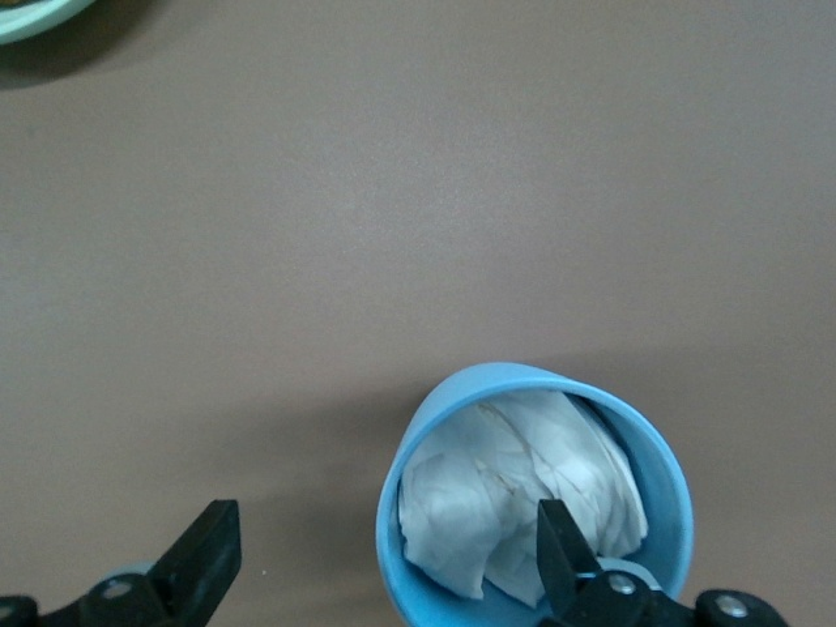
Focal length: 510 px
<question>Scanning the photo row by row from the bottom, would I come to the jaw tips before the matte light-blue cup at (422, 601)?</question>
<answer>No</answer>
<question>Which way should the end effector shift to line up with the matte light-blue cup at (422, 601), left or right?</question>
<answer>Right</answer>
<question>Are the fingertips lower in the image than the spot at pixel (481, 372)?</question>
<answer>Yes</answer>
